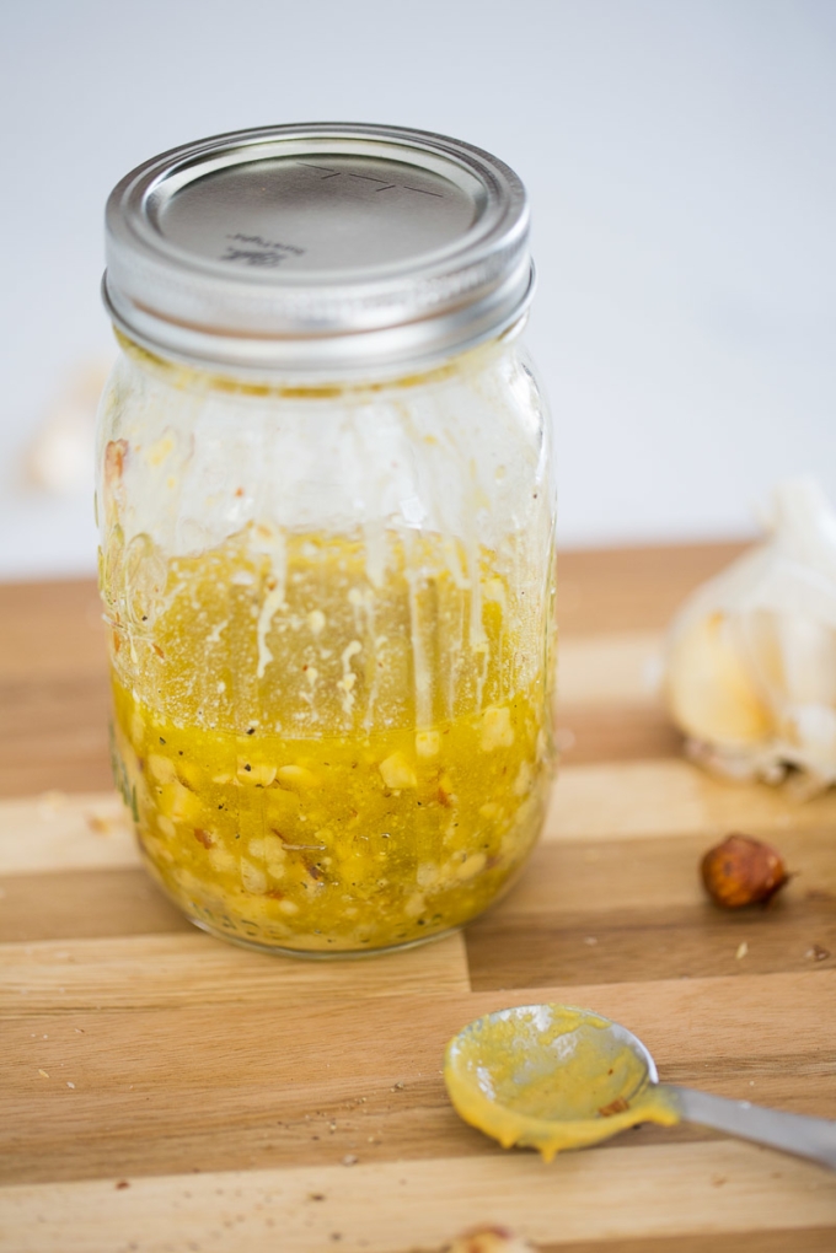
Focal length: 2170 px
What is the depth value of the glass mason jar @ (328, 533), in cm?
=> I'd say 38.2 cm.
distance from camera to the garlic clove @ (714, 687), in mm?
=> Roughly 452 mm.
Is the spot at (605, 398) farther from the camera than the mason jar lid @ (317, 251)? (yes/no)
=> Yes.
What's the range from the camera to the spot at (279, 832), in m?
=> Roughly 0.383 m from the viewpoint.
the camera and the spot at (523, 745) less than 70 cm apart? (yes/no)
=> Yes.
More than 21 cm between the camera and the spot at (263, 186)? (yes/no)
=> Yes.
